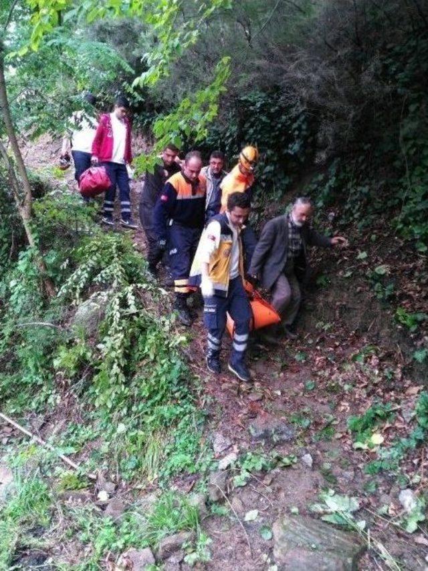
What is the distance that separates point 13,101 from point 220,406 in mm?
4841

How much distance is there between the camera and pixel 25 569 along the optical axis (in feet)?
12.6

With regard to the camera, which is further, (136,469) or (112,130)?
(112,130)

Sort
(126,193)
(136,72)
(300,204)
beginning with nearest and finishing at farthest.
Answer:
(300,204)
(126,193)
(136,72)

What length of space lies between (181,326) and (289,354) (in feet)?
4.65

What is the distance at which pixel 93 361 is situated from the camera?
5.50 metres

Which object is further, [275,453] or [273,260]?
[273,260]

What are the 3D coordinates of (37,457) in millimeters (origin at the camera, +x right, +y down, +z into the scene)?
(-1932, 1892, 4906)

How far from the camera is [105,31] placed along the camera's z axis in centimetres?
1069

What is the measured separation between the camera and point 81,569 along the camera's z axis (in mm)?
3666

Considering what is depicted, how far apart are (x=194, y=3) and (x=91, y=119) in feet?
7.77

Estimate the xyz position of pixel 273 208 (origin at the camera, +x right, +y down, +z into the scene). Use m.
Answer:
(0.99, -1.30, 7.51)

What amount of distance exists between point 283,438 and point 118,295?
2.69m

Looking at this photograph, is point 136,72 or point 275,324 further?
point 136,72

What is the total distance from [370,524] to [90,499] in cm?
257

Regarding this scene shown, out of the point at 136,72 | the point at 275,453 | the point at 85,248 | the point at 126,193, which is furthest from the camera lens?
the point at 136,72

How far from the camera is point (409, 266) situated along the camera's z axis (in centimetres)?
533

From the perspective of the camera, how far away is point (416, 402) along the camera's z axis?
4.35 meters

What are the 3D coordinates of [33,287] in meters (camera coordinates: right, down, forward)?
(-2.68, 0.03, 6.65)

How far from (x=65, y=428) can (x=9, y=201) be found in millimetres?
4003

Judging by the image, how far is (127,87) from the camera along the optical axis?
5.96 m

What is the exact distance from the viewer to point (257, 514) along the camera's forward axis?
12.3ft

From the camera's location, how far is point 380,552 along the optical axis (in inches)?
133
